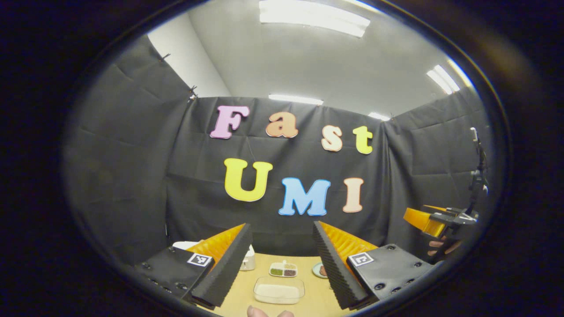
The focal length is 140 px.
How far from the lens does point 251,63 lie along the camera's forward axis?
2.028 m

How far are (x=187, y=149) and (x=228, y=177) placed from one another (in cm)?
50.0

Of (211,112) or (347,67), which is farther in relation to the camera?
(347,67)

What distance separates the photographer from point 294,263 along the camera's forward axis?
2.481 ft

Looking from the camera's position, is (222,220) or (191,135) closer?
(222,220)

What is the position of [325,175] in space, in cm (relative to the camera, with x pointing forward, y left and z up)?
(102.9, -32.2, -11.3)

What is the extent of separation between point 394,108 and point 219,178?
11.134ft

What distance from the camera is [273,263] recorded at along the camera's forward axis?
75.5 cm

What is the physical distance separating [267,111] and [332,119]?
1.866 feet

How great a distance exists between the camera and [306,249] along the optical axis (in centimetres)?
95.8

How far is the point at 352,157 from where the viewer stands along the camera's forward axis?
40.98 inches

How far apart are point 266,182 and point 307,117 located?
687 mm

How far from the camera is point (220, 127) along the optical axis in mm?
1109

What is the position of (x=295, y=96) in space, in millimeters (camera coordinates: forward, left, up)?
(2861, -292, 1686)

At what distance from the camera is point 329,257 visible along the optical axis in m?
0.093

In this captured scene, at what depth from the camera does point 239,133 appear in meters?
1.102

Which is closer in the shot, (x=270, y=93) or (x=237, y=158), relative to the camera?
(x=237, y=158)

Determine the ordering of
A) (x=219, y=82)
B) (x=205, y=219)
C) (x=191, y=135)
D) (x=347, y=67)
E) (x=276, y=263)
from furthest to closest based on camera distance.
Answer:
(x=219, y=82), (x=347, y=67), (x=191, y=135), (x=205, y=219), (x=276, y=263)

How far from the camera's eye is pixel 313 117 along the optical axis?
3.662 feet

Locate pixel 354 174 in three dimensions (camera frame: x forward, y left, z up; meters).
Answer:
(1.018, -0.566, -0.111)

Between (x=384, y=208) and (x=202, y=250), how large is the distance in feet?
3.686

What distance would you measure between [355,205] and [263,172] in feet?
2.566

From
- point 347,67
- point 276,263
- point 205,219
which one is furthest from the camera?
point 347,67
